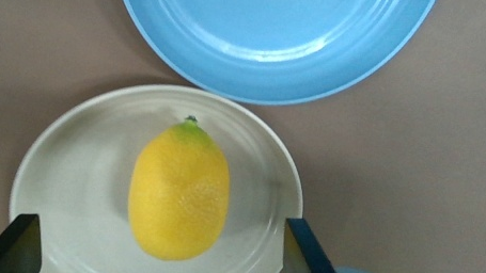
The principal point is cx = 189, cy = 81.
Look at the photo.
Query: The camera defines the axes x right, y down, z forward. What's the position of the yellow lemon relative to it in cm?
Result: (-0.6, 6.2, 23.5)
